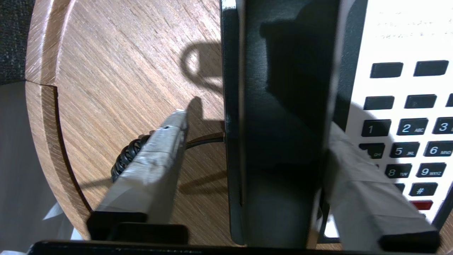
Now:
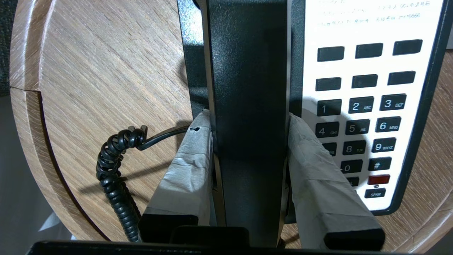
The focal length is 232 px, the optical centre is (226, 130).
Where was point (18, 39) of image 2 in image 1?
[36, 30]
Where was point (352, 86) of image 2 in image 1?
[405, 106]
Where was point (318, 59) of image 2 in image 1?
[371, 75]
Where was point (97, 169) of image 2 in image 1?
[113, 173]
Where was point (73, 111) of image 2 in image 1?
[90, 109]
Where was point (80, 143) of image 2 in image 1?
[95, 143]
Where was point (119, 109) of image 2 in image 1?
[137, 111]
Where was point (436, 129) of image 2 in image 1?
out of view
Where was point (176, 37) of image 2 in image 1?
[205, 38]
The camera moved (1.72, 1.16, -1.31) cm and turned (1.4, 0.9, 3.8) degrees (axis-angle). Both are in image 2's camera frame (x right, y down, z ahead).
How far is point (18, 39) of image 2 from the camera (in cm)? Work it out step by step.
Same point in image 1: (36, 30)
Lens distortion: small
With the camera's turn undone = (36, 30) rotated by (-1.4, -0.9, -3.8) degrees = (26, 48)
Disparity in y = 48 − 39 = 9 px, too small to triangulate
Depth ≈ 17.4 cm
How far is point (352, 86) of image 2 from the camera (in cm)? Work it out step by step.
Same point in image 1: (405, 106)
Lens distortion: small
With the camera's turn undone = (405, 106) rotated by (-1.4, -0.9, -3.8) degrees = (397, 100)
Disparity in x = 397 − 352 = 45 px
Pixels from centre = 397 − 226 = 171 px
Depth = (focal length × move right − pixels from centre × move ahead) ÷ disparity = (232 × 1.72 − 171 × (-1.31)) ÷ 45 = (399.04 − (-224.01)) ÷ 45 = 623.05 ÷ 45 = 13.8 cm
